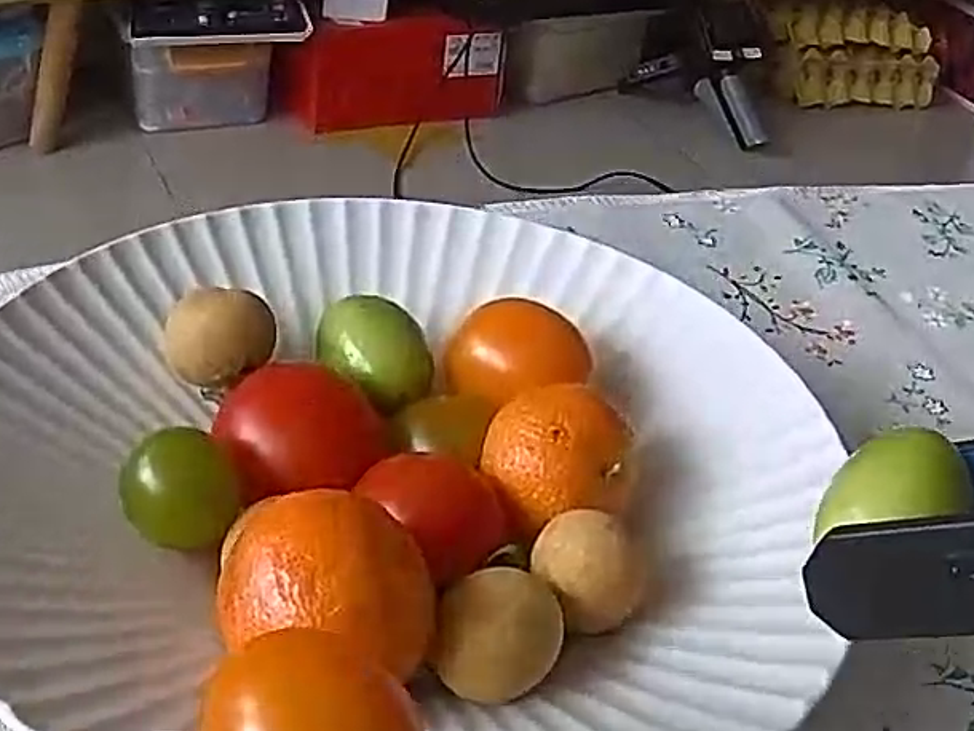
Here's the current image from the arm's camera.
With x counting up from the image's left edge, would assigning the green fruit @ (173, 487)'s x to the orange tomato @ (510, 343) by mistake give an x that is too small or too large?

too small

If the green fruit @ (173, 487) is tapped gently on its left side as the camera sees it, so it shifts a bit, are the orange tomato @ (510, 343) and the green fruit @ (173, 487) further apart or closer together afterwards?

closer together

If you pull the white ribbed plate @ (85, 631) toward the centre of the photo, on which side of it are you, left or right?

right

